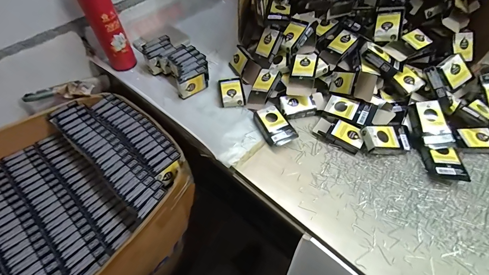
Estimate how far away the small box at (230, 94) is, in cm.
59.8
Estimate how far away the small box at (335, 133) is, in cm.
52.6
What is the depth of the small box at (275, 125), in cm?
53.9
